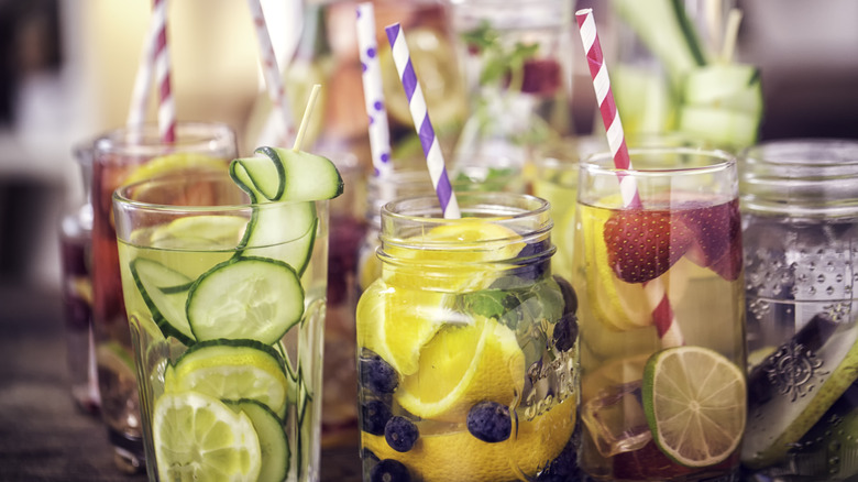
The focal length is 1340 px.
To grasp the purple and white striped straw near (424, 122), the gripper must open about 0.005 m.
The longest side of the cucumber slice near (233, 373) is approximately 0.042 m.
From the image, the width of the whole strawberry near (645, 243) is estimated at 0.032 m.
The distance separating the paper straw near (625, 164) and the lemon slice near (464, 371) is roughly 0.108 m.
